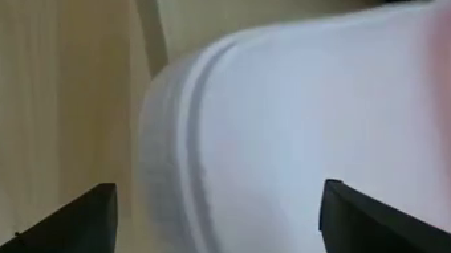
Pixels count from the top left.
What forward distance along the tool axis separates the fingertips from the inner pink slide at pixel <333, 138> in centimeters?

3.1 cm

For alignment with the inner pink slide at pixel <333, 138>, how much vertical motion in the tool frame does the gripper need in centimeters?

up: 0.4 cm

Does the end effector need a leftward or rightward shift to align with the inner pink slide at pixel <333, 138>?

right

